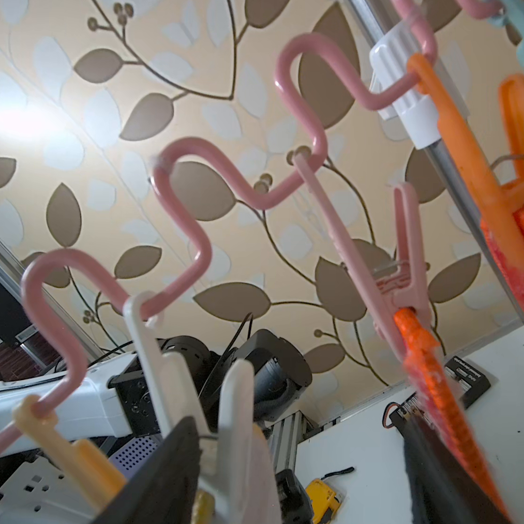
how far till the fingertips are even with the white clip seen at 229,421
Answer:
The white clip seen at 229,421 lies ahead of the gripper tips, along the gripper axis, by 0.6 centimeters.
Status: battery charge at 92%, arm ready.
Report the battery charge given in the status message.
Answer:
92%
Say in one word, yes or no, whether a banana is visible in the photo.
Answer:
No
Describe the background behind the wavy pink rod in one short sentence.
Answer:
Behind it is a beige surface with a pattern of brown and pale leaves on branches.
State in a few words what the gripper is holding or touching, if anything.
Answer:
Nothing clearly held
